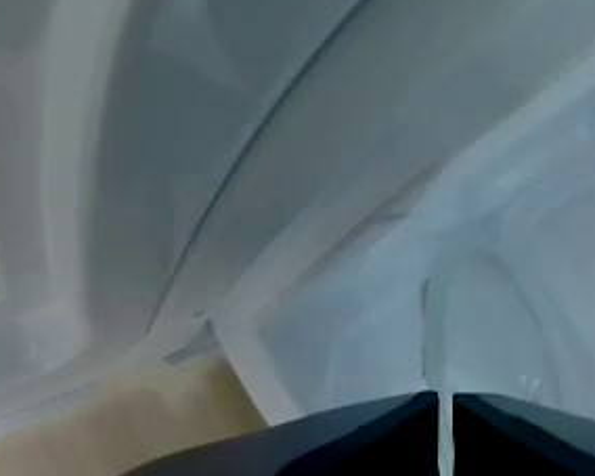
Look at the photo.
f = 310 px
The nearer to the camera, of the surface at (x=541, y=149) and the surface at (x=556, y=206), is the surface at (x=541, y=149).
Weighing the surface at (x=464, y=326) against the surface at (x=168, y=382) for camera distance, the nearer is the surface at (x=168, y=382).
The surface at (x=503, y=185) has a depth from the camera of 21.3 centimetres.
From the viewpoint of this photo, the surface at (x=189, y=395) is 13.3 centimetres away.
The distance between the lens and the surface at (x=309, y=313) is 13.0 centimetres.
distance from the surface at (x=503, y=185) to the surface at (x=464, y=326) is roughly 12.3 centimetres
